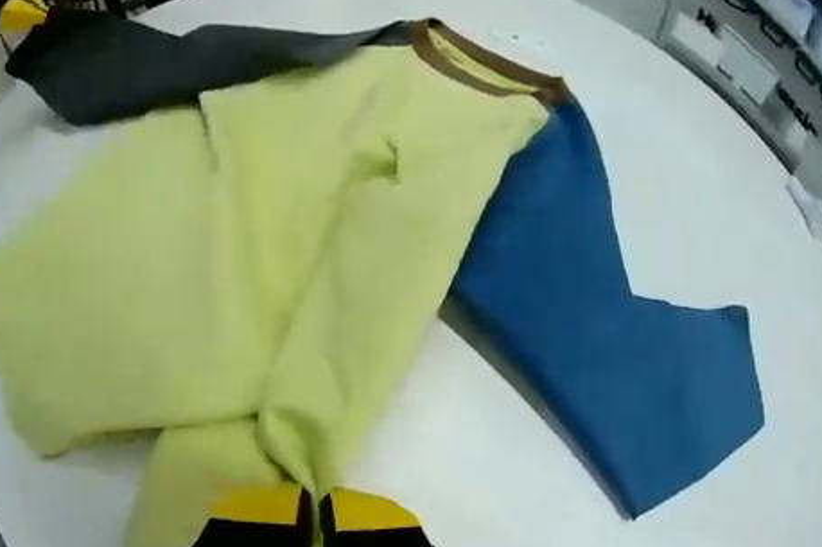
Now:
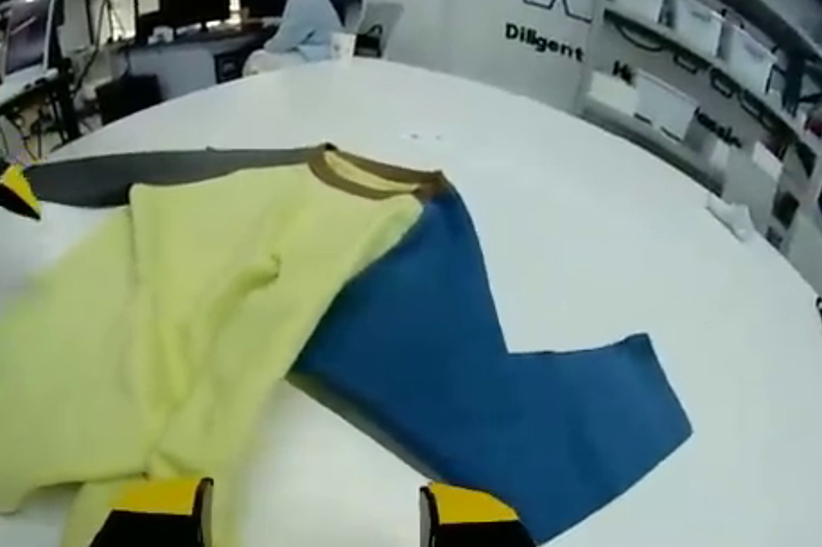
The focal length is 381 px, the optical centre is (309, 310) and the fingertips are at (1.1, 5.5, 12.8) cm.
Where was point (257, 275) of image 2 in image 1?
[373, 161]
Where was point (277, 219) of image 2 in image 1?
[383, 104]
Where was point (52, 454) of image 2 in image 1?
[117, 391]
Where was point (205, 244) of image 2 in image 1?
[297, 127]
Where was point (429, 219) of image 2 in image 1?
[552, 129]
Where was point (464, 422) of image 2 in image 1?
[588, 365]
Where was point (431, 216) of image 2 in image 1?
[554, 126]
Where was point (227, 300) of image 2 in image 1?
[333, 193]
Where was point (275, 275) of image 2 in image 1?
[393, 167]
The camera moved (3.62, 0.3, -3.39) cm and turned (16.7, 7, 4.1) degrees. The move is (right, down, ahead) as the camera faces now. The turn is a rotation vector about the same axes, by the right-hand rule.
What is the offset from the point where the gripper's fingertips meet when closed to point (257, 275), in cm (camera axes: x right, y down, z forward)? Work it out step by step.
In image 1: (373, 161)
Lens distortion: small
With the camera's turn undone = (373, 161) rotated by (-16.7, -7, -4.1) degrees = (317, 278)
Disparity in x = 317 - 257 = 60 px
Pixels from centre = 317 - 309 = 8 px
Depth = (focal length * move right - pixels from centre * move ahead) / disparity = (381 * 3.62 - 8 * (-3.39)) / 60 = (1379.22 - (-27.12)) / 60 = 1406.34 / 60 = 23.4 cm
Right of the camera = (x - centre x) * depth / focal length = (257 - 309) * 23.4 / 381 = -3.2 cm
Down from the camera = (y - centre y) * depth / focal length = (275 - 310) * 23.4 / 381 = -2.1 cm
From the fingertips = (right, down, depth) - fingertips = (-3.2, -2.1, 23.4) - (1.1, 5.5, 12.8) = (-4.3, -7.6, 10.6) cm
Between the fingers? no
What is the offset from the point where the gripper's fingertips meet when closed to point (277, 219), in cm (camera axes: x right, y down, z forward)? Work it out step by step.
In image 1: (383, 104)
Lens distortion: too large to triangulate
Depth by eye: about 29.2 cm
Right of the camera: about -2.5 cm
Down from the camera: about -7.2 cm
From the fingertips = (right, down, depth) - fingertips = (-2.5, -7.2, 29.2) - (1.1, 5.5, 12.8) = (-3.6, -12.7, 16.4) cm
Between the fingers? no
